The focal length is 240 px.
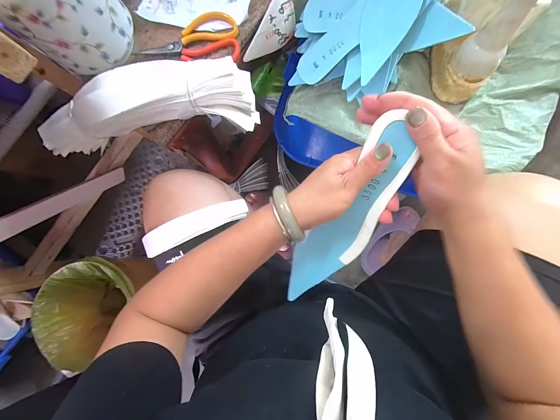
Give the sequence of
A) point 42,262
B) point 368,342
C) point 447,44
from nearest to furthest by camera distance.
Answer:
point 368,342, point 447,44, point 42,262

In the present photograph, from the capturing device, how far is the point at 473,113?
42.6 cm

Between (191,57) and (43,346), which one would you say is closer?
(191,57)

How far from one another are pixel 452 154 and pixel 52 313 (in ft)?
3.127

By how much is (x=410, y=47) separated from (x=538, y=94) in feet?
0.880

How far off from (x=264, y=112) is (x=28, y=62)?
58.6 cm

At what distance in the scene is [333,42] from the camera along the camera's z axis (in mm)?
392

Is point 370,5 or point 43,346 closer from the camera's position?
point 370,5

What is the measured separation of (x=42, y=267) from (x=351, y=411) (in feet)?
3.171

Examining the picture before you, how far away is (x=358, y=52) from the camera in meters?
0.381

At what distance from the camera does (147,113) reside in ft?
1.230

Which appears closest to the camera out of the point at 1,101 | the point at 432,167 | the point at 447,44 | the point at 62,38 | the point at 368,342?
the point at 432,167

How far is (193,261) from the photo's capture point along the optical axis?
263 millimetres

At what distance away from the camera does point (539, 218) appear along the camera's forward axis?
295mm

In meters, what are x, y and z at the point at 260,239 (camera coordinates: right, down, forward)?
(-0.022, 0.033, 0.263)

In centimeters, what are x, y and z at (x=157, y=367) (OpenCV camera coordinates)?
(-12.8, 16.6, 24.8)

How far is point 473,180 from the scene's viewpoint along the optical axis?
210 mm

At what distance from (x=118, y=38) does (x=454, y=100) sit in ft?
1.960

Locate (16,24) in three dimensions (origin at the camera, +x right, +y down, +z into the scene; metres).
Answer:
(-0.348, -0.245, 0.311)

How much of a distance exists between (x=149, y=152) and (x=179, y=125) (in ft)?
1.961

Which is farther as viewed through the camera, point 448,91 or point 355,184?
point 448,91

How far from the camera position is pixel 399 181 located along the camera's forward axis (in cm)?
24.7

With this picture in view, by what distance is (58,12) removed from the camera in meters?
0.317
